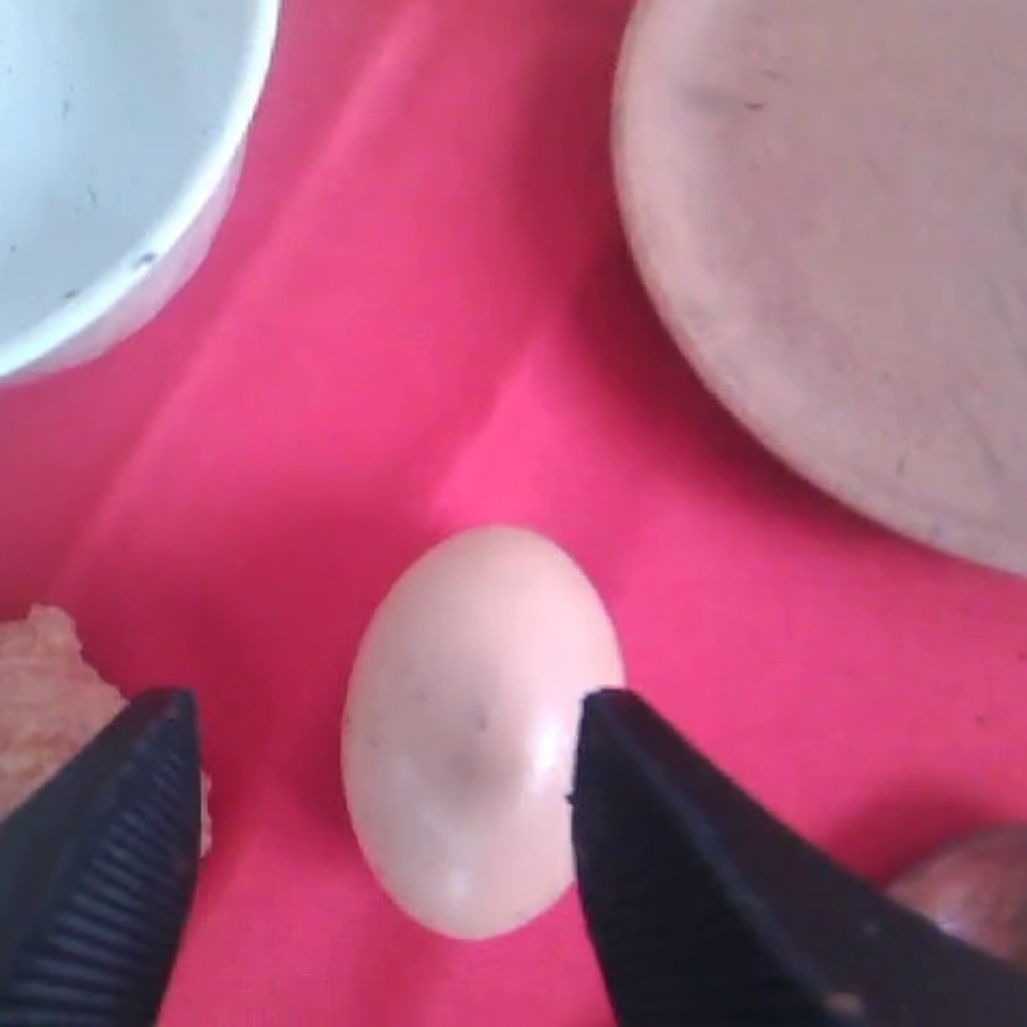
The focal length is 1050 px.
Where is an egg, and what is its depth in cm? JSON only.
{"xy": [480, 728], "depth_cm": 14.4}
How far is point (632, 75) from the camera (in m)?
0.18
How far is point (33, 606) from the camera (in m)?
0.19
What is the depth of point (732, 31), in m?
0.19
